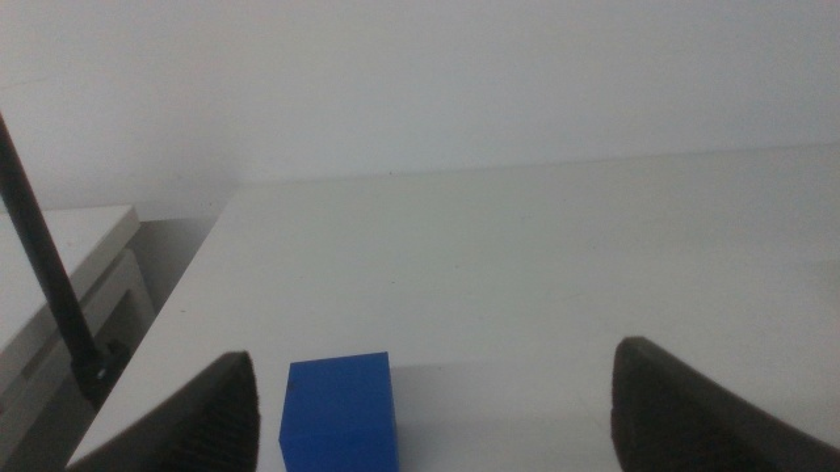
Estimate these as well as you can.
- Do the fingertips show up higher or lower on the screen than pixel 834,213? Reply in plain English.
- The fingertips are lower in the image.
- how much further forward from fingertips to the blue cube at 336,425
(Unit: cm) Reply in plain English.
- Along where the gripper points, the separation between its tips and the blue cube at 336,425 is 12.3 cm.
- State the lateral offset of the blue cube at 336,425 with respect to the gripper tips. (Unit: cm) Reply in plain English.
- With respect to the gripper tips, the lateral displacement of the blue cube at 336,425 is 4.2 cm left.
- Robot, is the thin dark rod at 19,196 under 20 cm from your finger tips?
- nope
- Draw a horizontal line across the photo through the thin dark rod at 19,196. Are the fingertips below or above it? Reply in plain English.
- The fingertips appear below the thin dark rod at 19,196 in the photo.
